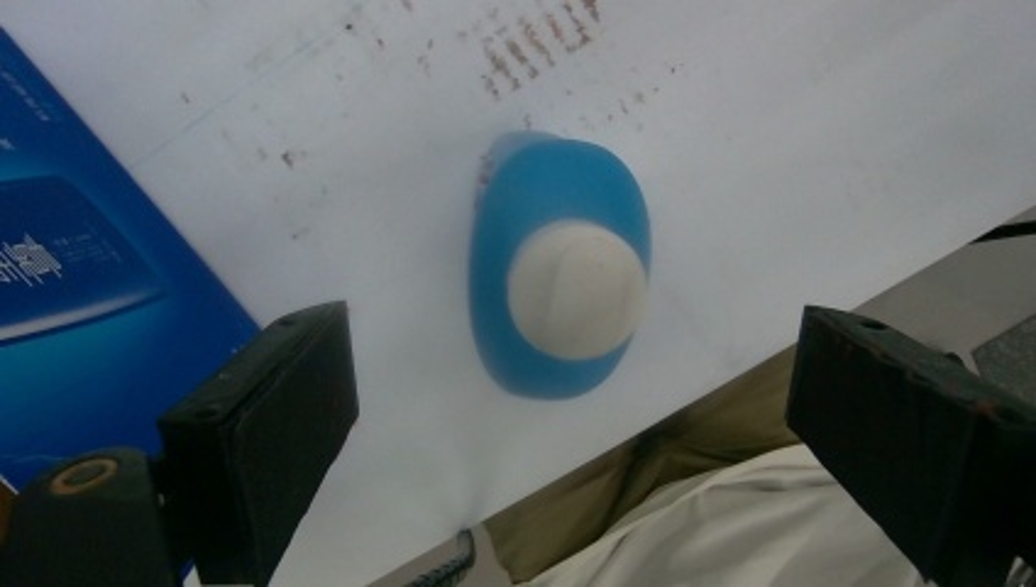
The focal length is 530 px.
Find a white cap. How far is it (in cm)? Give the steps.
Position in the image: (563, 282)
Endpoints: (577, 221), (577, 358)
Size in the image = 358 - 221 = 137 px
Physical size ~ 3.2 cm
Depth = focal length * physical size / size in the image = 530 * 3.2 / 137 = 12.4 cm
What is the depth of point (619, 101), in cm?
29.4
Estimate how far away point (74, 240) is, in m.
0.224
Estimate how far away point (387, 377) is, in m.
0.327
